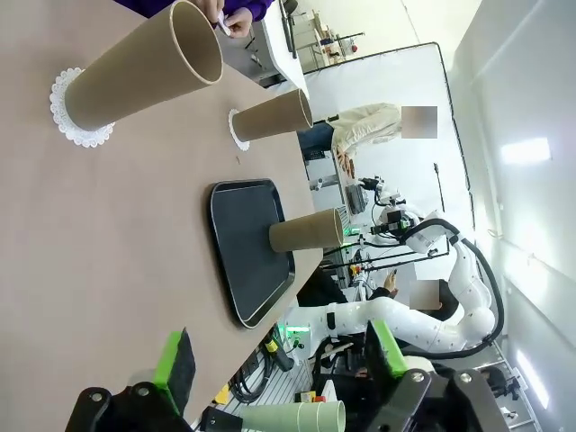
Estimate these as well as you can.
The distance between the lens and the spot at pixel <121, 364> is 28.7cm.
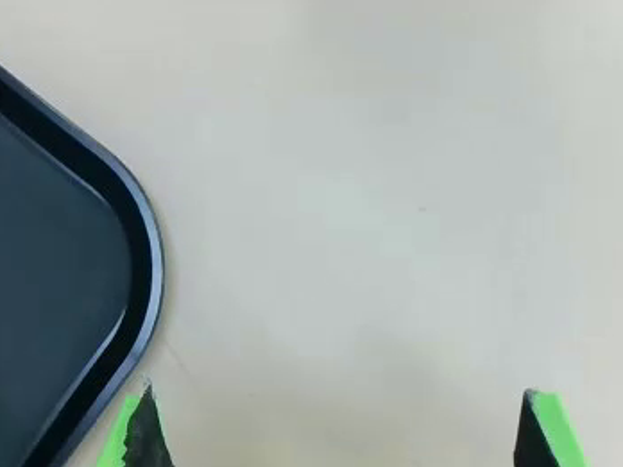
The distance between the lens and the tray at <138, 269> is 24.2cm.
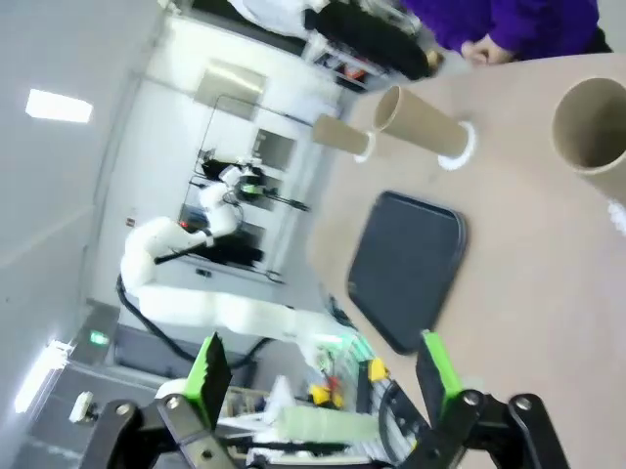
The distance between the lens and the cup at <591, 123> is 23.1cm.
